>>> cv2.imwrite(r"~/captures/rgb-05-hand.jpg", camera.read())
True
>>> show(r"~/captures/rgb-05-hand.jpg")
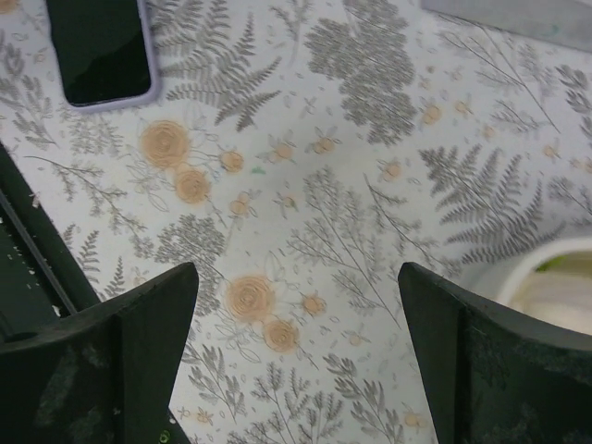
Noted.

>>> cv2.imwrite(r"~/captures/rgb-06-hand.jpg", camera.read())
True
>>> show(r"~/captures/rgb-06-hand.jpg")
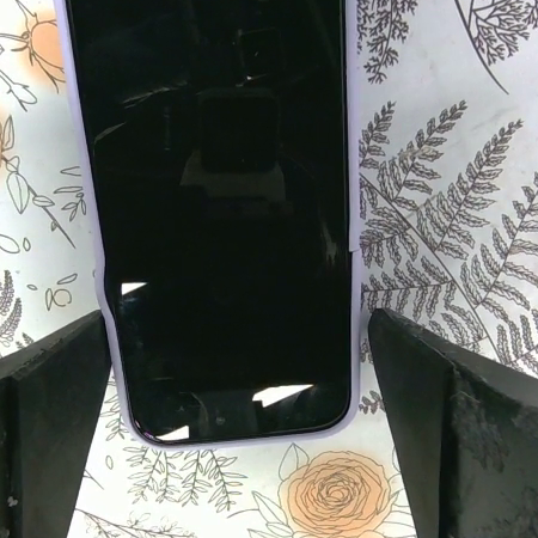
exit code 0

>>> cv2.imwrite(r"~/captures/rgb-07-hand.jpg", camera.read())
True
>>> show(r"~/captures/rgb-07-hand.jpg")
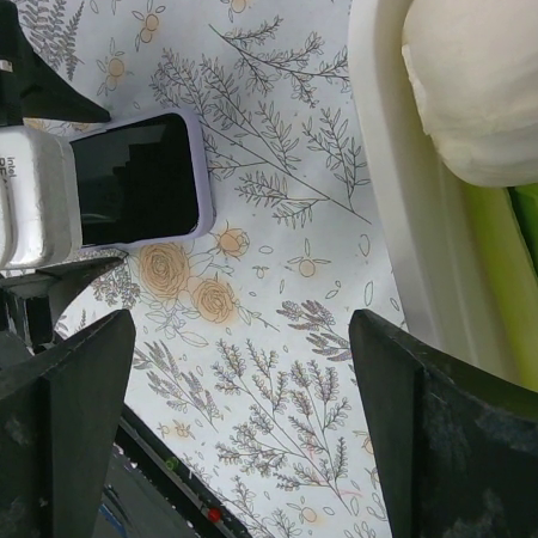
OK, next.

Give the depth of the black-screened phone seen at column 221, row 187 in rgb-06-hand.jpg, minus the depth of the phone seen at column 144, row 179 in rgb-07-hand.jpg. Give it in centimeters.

-15.1 centimetres.

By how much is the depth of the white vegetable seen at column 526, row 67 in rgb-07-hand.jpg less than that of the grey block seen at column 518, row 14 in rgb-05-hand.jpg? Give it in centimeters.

18.0 centimetres.

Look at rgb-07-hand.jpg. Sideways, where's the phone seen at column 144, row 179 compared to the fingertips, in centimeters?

Left by 5.7 centimetres.

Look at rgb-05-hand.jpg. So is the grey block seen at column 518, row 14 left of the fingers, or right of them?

Right.

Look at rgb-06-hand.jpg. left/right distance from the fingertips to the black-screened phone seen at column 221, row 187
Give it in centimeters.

Left by 0.4 centimetres.

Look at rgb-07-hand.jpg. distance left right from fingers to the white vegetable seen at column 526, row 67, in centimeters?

Right by 7.0 centimetres.

